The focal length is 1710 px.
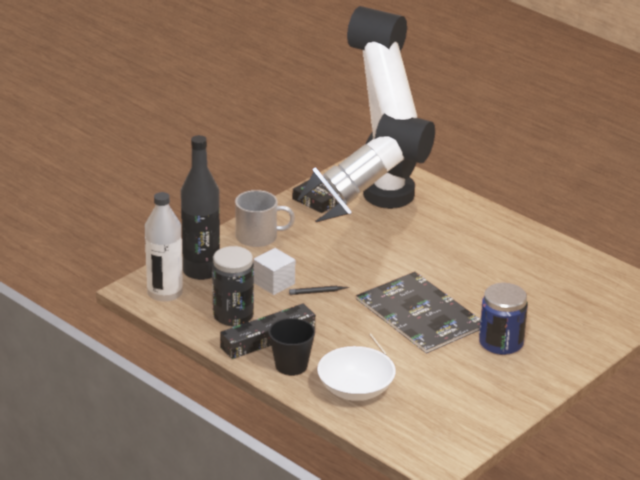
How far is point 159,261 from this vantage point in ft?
10.858

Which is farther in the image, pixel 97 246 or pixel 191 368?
pixel 97 246

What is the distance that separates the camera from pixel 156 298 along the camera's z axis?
3360mm

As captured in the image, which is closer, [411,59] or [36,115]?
[36,115]

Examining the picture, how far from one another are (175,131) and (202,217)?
1854 mm

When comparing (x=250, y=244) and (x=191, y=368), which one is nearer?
(x=250, y=244)

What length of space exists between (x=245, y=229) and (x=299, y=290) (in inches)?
8.38

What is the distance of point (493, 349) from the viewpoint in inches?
126.99

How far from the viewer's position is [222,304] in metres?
3.266

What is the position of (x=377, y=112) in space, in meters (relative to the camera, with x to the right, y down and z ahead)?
(0.118, -0.263, 3.531)

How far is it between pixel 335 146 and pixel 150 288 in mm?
1833

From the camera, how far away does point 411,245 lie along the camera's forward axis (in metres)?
3.549

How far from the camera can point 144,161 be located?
5.013 meters

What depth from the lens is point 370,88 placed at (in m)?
3.493

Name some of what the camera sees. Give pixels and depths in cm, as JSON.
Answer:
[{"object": "mug", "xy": [259, 218], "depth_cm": 349.6}]

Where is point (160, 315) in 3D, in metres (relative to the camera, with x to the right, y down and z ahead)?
(-0.309, 0.146, 3.320)

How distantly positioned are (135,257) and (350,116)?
1.000 meters

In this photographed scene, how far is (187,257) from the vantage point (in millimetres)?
3409
